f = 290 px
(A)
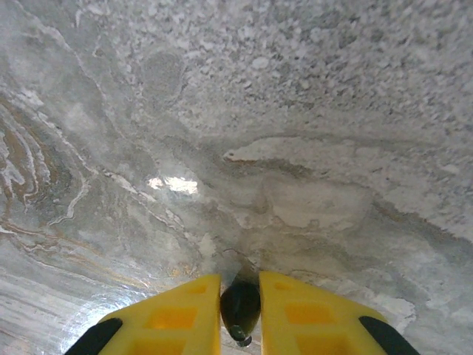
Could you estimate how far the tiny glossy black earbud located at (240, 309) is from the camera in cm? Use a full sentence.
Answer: The range from the camera to the tiny glossy black earbud located at (240, 309) is 8.6 centimetres.
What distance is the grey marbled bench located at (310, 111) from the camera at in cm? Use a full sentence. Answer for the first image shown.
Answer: The depth at the grey marbled bench located at (310, 111) is 6.4 centimetres.
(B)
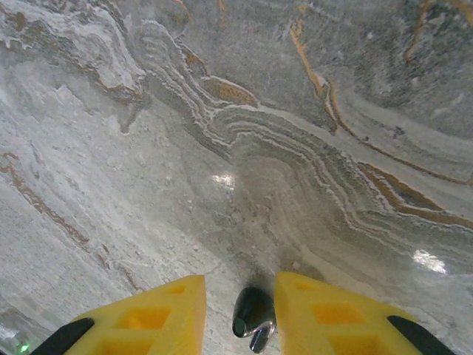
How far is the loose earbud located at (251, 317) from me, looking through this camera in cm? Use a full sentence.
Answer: The z-distance from the camera to the loose earbud located at (251, 317) is 9.6 centimetres.
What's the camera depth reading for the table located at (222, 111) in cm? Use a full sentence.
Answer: From the lens, the table located at (222, 111) is about 8.1 centimetres away.
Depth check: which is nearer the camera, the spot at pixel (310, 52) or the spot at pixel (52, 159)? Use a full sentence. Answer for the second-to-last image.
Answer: Comparing the spot at pixel (310, 52) with the spot at pixel (52, 159), the nearer to the camera is the spot at pixel (310, 52).
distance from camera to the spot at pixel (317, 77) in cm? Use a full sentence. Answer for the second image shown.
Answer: The depth at the spot at pixel (317, 77) is 6.8 centimetres.
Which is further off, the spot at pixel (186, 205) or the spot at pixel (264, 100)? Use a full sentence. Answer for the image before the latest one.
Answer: Seen from the camera, of the spot at pixel (186, 205) and the spot at pixel (264, 100) the further one is the spot at pixel (186, 205).
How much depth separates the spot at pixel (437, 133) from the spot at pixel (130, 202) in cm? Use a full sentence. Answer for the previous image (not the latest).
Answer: Behind the spot at pixel (437, 133), at a greater camera distance, sits the spot at pixel (130, 202), by 2.9 centimetres.
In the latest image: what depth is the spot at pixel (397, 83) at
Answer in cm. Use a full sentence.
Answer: By my estimate, the spot at pixel (397, 83) is 6.2 centimetres from the camera.
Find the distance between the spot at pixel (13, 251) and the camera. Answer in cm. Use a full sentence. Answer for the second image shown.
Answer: Measured from the camera, the spot at pixel (13, 251) is 17.2 centimetres away.
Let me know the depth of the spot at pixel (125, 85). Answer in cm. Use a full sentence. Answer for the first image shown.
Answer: The camera's distance to the spot at pixel (125, 85) comes out to 7.1 centimetres.
